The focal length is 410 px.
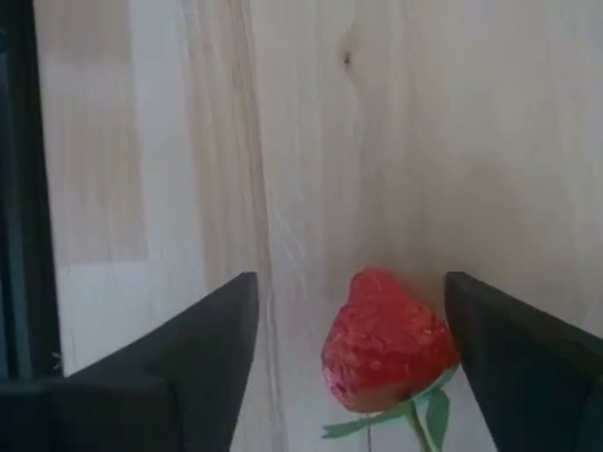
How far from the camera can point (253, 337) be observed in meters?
0.092

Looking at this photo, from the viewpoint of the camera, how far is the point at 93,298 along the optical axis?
0.486 feet

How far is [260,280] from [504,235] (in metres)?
0.068

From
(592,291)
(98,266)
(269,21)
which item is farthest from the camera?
(98,266)

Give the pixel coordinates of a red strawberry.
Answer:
[385,342]

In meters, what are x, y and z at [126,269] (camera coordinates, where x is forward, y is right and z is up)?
(0.142, -0.059, -0.015)

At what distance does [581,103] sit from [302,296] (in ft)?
0.281

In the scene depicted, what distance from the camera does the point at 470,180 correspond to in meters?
0.099

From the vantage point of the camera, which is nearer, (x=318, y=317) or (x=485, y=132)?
(x=485, y=132)

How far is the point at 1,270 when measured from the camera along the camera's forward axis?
15.9 centimetres

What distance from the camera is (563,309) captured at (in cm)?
9.3

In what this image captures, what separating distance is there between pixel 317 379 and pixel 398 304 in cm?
3.6

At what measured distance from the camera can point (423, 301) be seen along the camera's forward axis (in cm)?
10.7

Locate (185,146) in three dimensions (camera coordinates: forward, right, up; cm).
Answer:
(12.9, -3.6, 2.5)

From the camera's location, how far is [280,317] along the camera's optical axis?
0.122 metres

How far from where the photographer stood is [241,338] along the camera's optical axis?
0.269 ft

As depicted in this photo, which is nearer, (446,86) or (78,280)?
(446,86)

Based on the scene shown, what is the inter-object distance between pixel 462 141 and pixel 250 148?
59 millimetres
